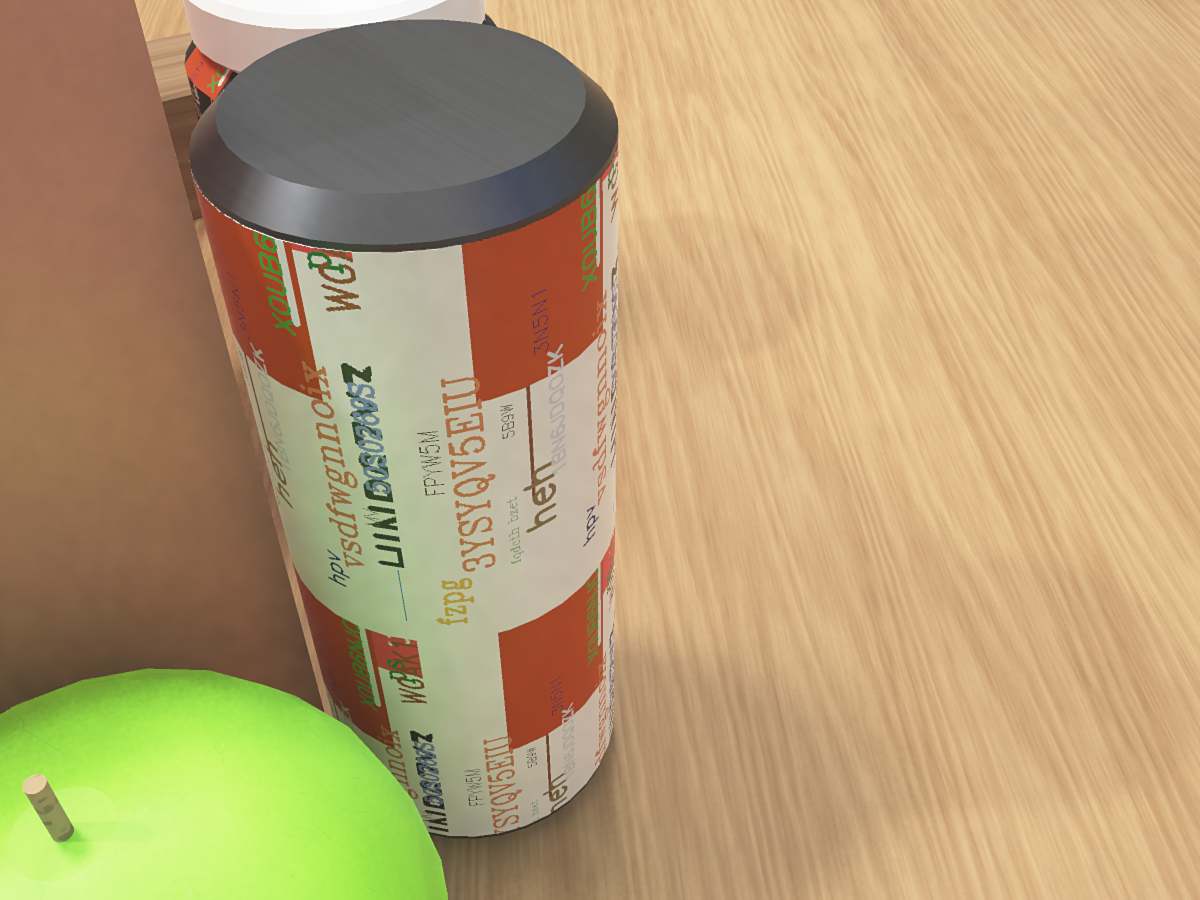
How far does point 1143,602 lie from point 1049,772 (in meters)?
0.05

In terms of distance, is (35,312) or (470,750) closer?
(35,312)

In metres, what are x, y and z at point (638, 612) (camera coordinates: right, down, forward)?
(0.008, 0.035, 0.262)

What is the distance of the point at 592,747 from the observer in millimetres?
221

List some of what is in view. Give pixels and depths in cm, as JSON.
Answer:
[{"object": "can", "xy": [435, 391], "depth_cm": 14.8}]

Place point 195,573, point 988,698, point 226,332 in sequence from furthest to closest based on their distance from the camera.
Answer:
1. point 226,332
2. point 988,698
3. point 195,573

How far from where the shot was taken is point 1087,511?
0.932 feet

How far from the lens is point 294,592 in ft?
0.87

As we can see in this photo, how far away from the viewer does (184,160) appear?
0.36 m

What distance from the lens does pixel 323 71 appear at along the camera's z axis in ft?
0.51

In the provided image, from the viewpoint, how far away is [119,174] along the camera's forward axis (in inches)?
5.72

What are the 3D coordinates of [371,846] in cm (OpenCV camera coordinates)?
(-2.9, 5.0, 15.4)

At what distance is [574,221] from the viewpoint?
14.3cm

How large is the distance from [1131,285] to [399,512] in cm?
26.6

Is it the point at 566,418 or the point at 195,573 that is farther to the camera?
the point at 195,573

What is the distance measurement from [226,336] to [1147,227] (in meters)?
0.27

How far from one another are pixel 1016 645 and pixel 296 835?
16.5 cm

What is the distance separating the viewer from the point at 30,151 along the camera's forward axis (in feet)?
0.45
